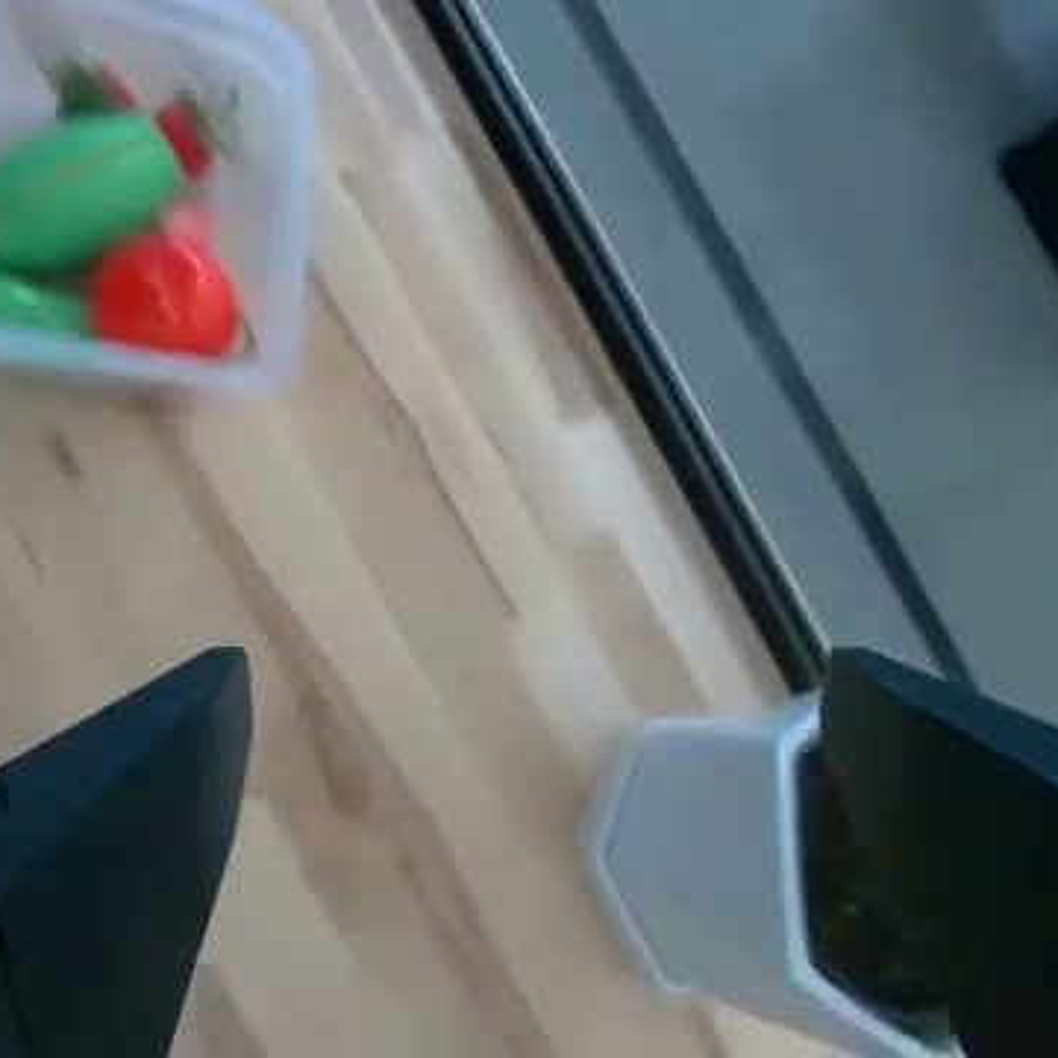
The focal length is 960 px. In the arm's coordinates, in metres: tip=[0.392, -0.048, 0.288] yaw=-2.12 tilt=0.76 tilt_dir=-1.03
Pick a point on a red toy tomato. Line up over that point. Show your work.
Red toy tomato: pixel (163, 298)
Where the gripper would land: (192, 779)
Offset right in the image ≈ -0.034 m
Offset up in the image ≈ 0.169 m
Image right, in the arm's axes = (cos(yaw), sin(yaw)) = (cos(-2.12), sin(-2.12)) = (-0.522, -0.853)
Image up, in the arm's axes = (-sin(yaw), cos(yaw)) = (0.853, -0.522)
Move = offset right × image right + offset up × image up = -0.034 × (-0.522, -0.853) + 0.169 × (0.853, -0.522) = (0.162, -0.059) m
New position = tip + move = (0.392, -0.048) + (0.162, -0.059) = (0.554, -0.107) m
Length of the move = √(0.162² + (-0.059)²) = 0.172 m
Lined up already (within 0.02 m)? 0.172 ≥ 0.02, so no
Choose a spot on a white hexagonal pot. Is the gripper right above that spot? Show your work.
White hexagonal pot: pixel (692, 827)
Where the gripper would land: (192, 779)
Offset right in the image ≈ 0.181 m
Offset up in the image ≈ -0.018 m
Image right, in the arm's axes = (cos(yaw), sin(yaw)) = (cos(-2.12), sin(-2.12)) = (-0.522, -0.853)
Image up, in the arm's axes = (-sin(yaw), cos(yaw)) = (0.853, -0.522)
Move = offset right × image right + offset up × image up = 0.181 × (-0.522, -0.853) + (-0.018) × (0.853, -0.522) = (-0.110, -0.145) m
New position = tip + move = (0.392, -0.048) + (-0.110, -0.145) = (0.282, -0.193) m
Length of the move = √((-0.110)² + (-0.145)²) = 0.182 m
Lined up (within 0.02 m)? 0.182 ≥ 0.02, so no
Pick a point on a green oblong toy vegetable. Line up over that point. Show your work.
Green oblong toy vegetable: pixel (72, 192)
Where the gripper would land: (192, 779)
Offset right in the image ≈ -0.070 m
Offset up in the image ≈ 0.213 m
Image right, in the arm's axes = (cos(yaw), sin(yaw)) = (cos(-2.12), sin(-2.12)) = (-0.522, -0.853)
Image up, in the arm's axes = (-sin(yaw), cos(yaw)) = (0.853, -0.522)
Move = offset right × image right + offset up × image up = -0.070 × (-0.522, -0.853) + 0.213 × (0.853, -0.522) = (0.218, -0.051) m
New position = tip + move = (0.392, -0.048) + (0.218, -0.051) = (0.610, -0.099) m
Length of the move = √(0.218² + (-0.051)²) = 0.224 m
Lined up already (within 0.02 m)? 0.224 ≥ 0.02, so no
